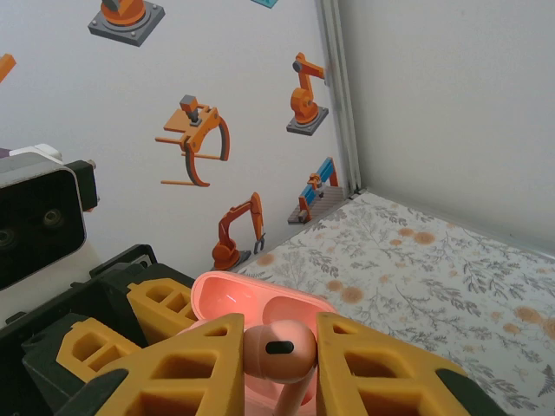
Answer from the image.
What's the straight distance from point x=267, y=40 over to point x=489, y=75 in centimetres?

I'd say 41.7 centimetres.

Give me the depth of point x=267, y=40. Give it in centimetres.

About 69.7 centimetres.

How distant is point x=494, y=338 from point x=247, y=52 in centimetres?

My estimate is 65.0 centimetres.

So how far away from us is point x=109, y=115 in this picture in centimetres?

Approximately 58.5 centimetres.

Where along the depth axis is point x=489, y=75, counting from the camera in centimetres?

That's 57.6 centimetres.

Estimate the distance from the camera to point x=199, y=282. Give it in centimetres.

Depth: 13.2 centimetres.

So how far away from us is point x=403, y=117 in this picture in centimetres?

Roughly 76.7 centimetres from the viewpoint.

